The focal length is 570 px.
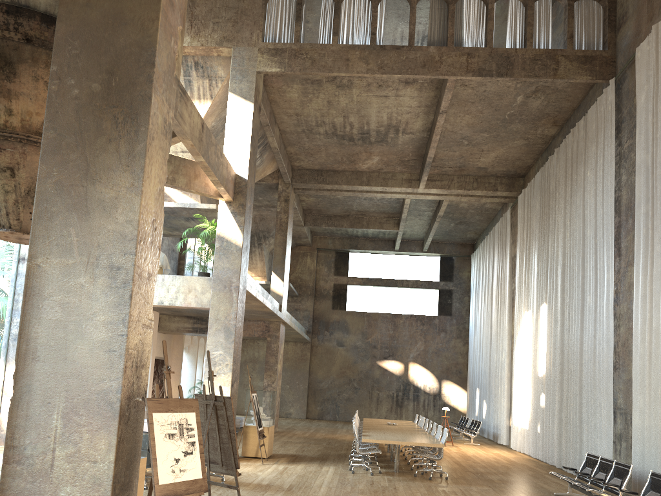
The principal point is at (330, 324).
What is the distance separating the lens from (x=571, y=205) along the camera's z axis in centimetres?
1434

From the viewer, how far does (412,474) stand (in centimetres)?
1203

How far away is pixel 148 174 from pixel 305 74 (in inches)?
335

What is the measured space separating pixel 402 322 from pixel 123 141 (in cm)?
2403

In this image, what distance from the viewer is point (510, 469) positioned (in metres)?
13.9

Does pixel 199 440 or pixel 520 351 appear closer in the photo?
pixel 199 440

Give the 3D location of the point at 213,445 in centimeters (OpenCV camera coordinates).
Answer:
(-155, 161, 754)

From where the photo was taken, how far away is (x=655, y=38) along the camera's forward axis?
33.7ft

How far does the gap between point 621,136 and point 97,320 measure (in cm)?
1134

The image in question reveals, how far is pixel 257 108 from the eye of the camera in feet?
43.4

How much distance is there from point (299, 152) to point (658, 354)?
12.9 metres

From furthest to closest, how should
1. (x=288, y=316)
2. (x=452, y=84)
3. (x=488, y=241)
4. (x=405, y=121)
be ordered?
(x=488, y=241), (x=288, y=316), (x=405, y=121), (x=452, y=84)

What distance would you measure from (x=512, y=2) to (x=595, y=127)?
3473mm

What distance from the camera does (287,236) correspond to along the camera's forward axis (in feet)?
66.0

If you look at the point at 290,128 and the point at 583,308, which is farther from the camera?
the point at 290,128

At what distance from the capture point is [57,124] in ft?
18.7

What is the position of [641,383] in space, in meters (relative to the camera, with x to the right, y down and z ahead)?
(5.54, 1.04, 10.12)

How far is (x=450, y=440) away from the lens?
21.4 metres

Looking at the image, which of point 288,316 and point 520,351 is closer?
point 520,351

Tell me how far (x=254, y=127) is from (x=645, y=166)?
8.15 metres

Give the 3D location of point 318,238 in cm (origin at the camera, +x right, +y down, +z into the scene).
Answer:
(-62, -445, 2935)

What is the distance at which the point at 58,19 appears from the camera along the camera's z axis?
5.84 meters

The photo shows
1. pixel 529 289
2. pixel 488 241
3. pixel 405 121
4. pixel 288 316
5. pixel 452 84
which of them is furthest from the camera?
pixel 488 241
